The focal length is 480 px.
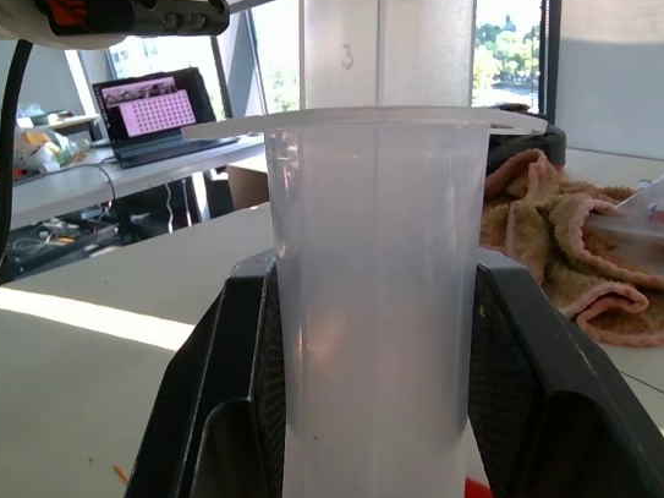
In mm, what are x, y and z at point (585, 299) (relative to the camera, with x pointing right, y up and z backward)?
(158, -31, -308)

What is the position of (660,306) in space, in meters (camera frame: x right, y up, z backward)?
(0.210, -0.037, -0.317)

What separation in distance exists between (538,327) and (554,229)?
0.369 metres

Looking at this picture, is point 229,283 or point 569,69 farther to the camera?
point 569,69

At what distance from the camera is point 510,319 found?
0.069m

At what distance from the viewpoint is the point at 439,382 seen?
0.263ft

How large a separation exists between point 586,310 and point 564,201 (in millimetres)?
115

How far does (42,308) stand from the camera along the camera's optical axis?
1.480 feet

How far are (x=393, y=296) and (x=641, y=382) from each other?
260 mm

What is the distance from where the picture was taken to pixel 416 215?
0.073m

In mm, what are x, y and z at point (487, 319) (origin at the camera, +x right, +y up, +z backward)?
(24, -11, -76)

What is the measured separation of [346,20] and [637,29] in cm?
84.0

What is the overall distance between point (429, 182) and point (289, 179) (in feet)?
0.071

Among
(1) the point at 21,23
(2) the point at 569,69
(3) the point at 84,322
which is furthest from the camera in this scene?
(2) the point at 569,69

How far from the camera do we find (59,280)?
1.668ft

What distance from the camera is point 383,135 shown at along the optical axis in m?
0.070

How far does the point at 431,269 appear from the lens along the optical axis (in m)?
0.075

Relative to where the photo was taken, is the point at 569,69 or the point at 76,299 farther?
the point at 569,69

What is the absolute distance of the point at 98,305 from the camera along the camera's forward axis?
17.36 inches

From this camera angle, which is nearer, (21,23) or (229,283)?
(229,283)

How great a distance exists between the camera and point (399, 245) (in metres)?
0.074

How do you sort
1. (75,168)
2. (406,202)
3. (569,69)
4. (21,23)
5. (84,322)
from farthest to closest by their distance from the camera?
(75,168) > (569,69) > (84,322) > (21,23) > (406,202)

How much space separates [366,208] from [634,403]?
0.139 ft
